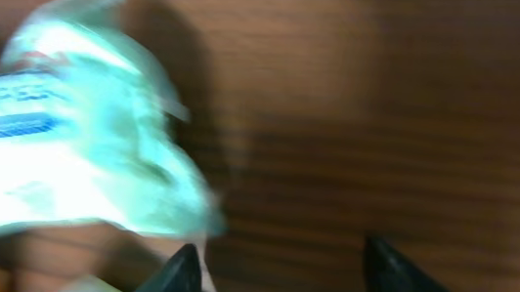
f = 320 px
Hey, is the pale green wipes packet at column 71, row 163 within 4 inches of your fingertips right now? True or false?
true
